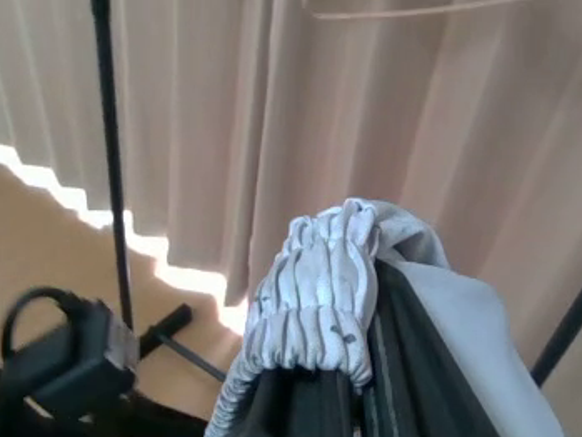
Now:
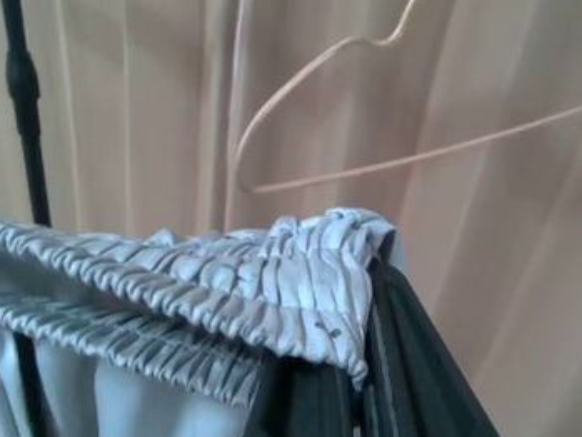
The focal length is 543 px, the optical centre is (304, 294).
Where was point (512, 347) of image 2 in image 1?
[518, 224]
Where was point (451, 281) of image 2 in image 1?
[467, 160]
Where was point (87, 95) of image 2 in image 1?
out of view
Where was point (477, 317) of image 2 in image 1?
[489, 195]
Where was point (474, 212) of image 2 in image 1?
[492, 94]
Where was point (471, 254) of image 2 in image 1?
[487, 134]
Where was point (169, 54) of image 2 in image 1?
out of view
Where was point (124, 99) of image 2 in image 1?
out of view
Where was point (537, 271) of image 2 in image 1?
[545, 150]
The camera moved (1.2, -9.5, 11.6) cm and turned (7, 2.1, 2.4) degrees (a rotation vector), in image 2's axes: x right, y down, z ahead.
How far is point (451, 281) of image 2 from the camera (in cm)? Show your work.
Same point in image 1: (467, 160)
Lens distortion: small
With the camera's turn undone = (467, 160) rotated by (-7, -2.1, -2.4) degrees = (438, 224)
Disparity in y = 224 - 281 = -57 px
Pixels from centre = 224 - 294 = -70 px
Depth = (focal length · move down - pixels from centre · move ahead) / disparity = (543 · (-9.5) - (-70) · 11.6) / (-57) = (-5158.5 - (-812)) / (-57) = -4346.5 / (-57) = 76.3 cm
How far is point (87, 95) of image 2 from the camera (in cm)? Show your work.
Same point in image 1: out of view, so can't triangulate
Depth by eye ≈ 82.6 cm
